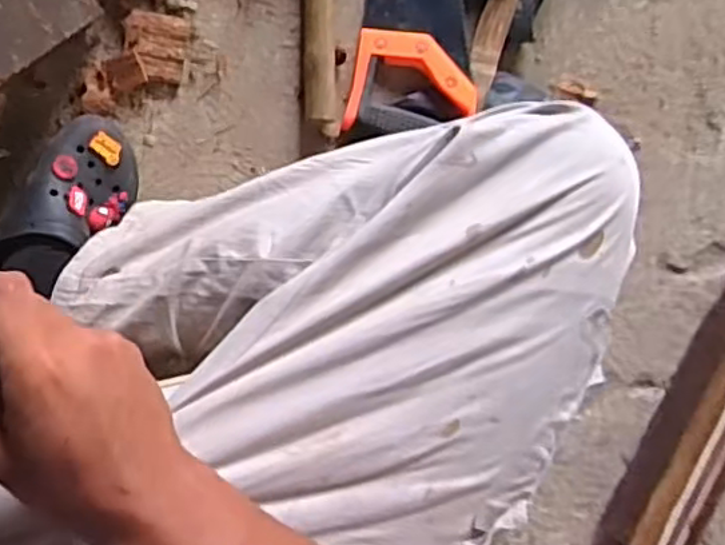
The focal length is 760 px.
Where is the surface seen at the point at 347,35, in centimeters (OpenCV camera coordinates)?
(-1.6, -23.4, 73.6)

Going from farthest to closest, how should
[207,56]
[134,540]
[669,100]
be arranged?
1. [669,100]
2. [207,56]
3. [134,540]

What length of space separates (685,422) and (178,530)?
2.056 feet

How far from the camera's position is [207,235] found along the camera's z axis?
55.3cm

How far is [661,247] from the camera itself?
85.4cm

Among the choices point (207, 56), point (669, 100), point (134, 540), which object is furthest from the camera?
point (669, 100)

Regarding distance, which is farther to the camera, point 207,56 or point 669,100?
point 669,100

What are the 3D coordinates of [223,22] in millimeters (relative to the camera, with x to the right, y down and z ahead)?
(-135, -245, 707)

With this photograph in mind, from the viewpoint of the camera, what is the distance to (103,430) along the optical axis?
0.32 m

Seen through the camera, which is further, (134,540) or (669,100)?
(669,100)

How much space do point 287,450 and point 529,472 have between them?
0.15 m

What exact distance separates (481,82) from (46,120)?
0.42 m

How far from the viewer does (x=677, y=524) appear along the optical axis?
2.768ft

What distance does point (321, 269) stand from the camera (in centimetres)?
48.4

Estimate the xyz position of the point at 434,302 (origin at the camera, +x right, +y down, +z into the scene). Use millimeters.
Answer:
(37, 14, 476)

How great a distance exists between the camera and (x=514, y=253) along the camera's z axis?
48.7 cm

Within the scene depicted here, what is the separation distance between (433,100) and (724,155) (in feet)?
1.02

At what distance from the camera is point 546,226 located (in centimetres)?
49.3

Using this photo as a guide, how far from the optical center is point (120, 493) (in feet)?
1.07

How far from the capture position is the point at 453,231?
488 mm

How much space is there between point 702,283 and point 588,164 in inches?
16.10

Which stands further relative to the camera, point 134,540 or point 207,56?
point 207,56

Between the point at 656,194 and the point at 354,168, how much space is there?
41.0cm
